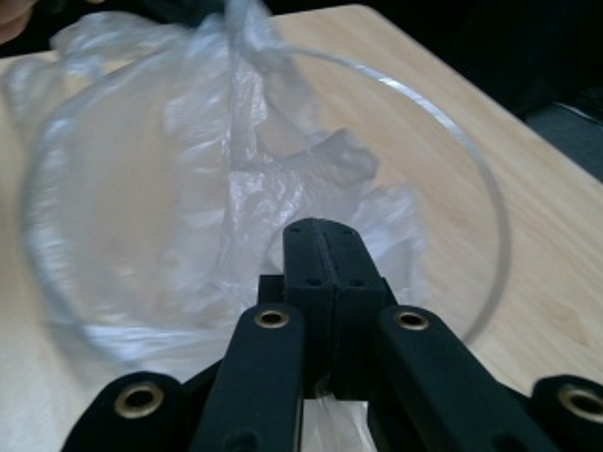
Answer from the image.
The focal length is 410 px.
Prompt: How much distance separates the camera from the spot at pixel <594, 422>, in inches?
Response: I'd estimate 2.0 in.

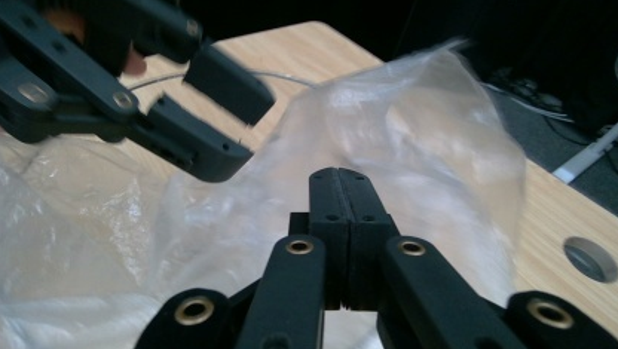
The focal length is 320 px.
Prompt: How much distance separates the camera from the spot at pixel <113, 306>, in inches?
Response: I'd estimate 8.7 in.

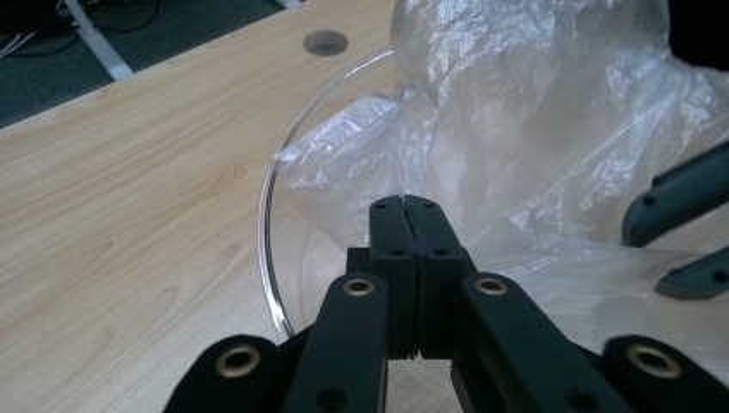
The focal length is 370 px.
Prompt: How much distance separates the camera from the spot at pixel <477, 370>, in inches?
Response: I'd estimate 2.7 in.

